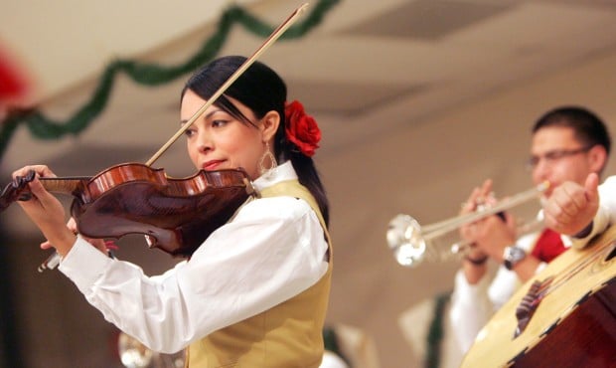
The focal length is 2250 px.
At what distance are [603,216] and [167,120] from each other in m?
7.16

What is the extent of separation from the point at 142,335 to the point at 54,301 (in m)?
12.1

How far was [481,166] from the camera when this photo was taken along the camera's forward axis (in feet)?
42.2

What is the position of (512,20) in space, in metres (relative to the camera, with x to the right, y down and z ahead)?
(0.94, -0.76, 10.43)

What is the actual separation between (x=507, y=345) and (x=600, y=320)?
2.07ft

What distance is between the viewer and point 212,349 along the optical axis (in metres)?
4.39

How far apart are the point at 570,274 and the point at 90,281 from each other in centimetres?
130

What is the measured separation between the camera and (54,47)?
10789 mm

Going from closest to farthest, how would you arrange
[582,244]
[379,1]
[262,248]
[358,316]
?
[262,248], [582,244], [379,1], [358,316]

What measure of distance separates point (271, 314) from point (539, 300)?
90 centimetres

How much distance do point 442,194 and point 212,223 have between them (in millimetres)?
8957

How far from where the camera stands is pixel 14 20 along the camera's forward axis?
35.0ft

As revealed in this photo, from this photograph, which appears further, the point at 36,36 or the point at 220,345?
the point at 36,36

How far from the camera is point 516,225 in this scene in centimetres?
796

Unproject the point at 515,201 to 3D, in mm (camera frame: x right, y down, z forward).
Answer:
(679, 57, 7395)

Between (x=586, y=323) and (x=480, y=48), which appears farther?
(x=480, y=48)

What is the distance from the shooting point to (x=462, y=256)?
791cm

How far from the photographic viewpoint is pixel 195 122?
4.66m

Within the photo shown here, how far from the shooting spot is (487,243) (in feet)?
25.2

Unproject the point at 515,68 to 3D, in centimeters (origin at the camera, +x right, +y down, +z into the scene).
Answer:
(110, -61, 1192)

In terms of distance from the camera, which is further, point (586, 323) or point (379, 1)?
point (379, 1)

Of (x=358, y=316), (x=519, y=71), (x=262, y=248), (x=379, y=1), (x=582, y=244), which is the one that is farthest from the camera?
(x=358, y=316)

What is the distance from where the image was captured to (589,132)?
25.0ft
